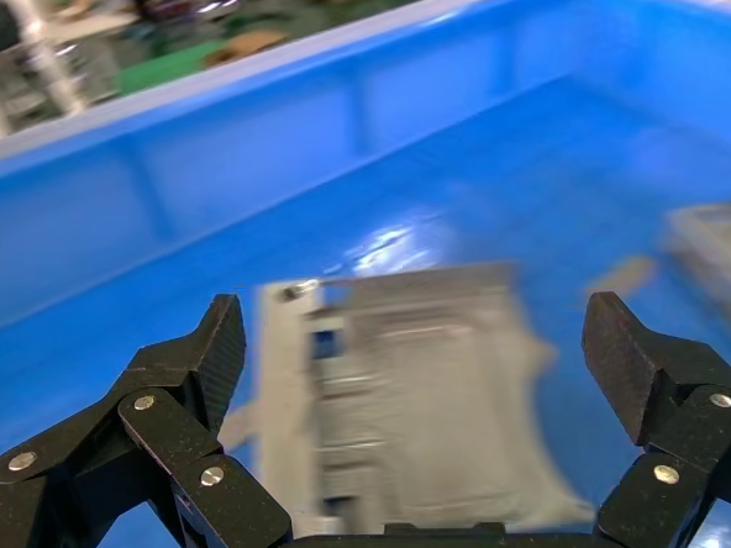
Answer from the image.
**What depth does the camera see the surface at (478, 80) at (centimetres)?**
Around 37.3 centimetres.

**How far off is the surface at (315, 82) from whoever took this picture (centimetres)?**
30.4 centimetres from the camera.

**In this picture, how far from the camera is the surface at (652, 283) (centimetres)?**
Somewhere near 27.0 centimetres.

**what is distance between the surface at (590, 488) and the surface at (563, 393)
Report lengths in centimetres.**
Around 4.2 centimetres, point to point.

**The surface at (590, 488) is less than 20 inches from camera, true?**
Yes.

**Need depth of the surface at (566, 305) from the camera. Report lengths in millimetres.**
Estimated at 266 millimetres.

